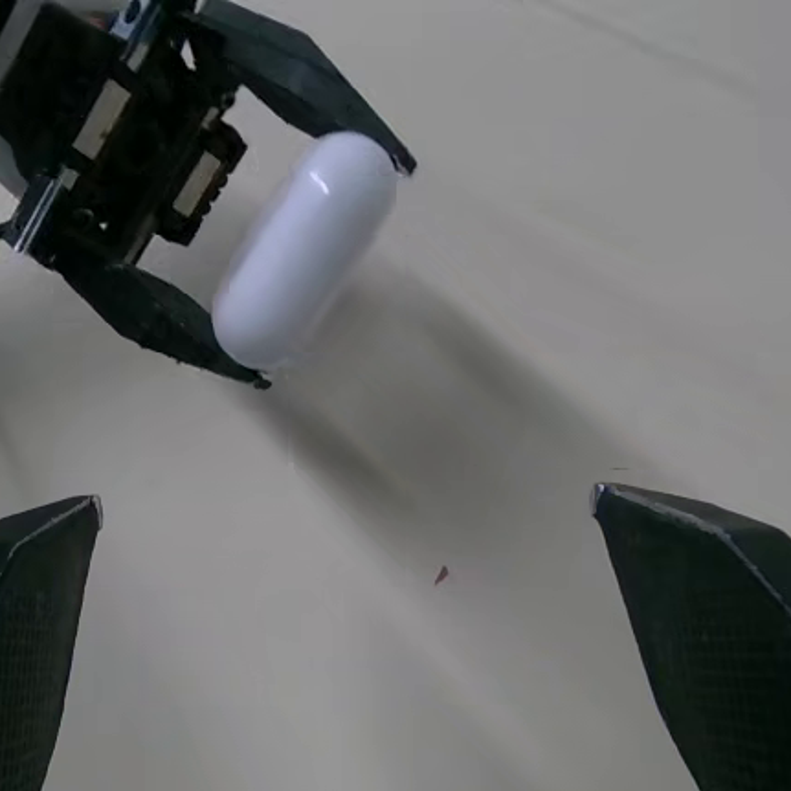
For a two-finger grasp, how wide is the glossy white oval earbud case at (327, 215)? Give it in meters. 0.023 m.
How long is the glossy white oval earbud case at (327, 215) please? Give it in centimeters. 5.4 cm.
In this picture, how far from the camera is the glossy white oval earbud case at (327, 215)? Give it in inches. 5.7 in.
